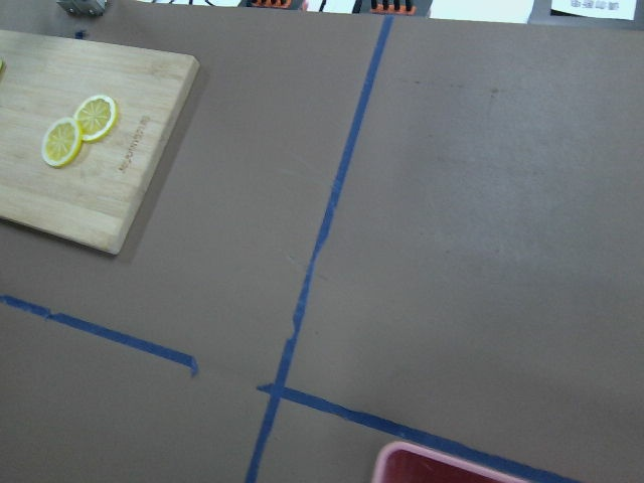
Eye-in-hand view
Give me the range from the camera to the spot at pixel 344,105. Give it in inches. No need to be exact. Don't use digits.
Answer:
nineteen inches
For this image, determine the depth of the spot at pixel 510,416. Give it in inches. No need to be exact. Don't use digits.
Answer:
fourteen inches
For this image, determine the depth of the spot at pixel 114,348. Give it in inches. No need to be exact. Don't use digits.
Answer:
eighteen inches
